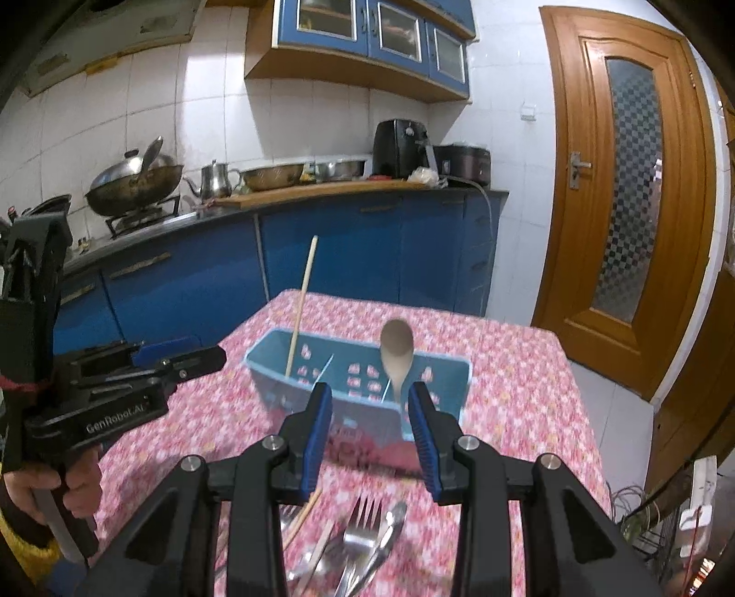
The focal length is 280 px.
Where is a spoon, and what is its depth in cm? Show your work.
Location: (396, 336)
Endpoints: (381, 361), (412, 361)
Span in pixels = 412 - 381 = 31 px
Actual span ≈ 2.6 cm
Depth = focal length * actual span / span in pixels = 280 * 2.6 / 31 = 23.5 cm
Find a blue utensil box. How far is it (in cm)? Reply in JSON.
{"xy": [371, 428], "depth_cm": 21.1}
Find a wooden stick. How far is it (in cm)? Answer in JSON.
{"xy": [294, 527], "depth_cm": 19.2}
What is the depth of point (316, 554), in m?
0.17
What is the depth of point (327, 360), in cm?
27.7
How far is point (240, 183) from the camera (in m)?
0.89
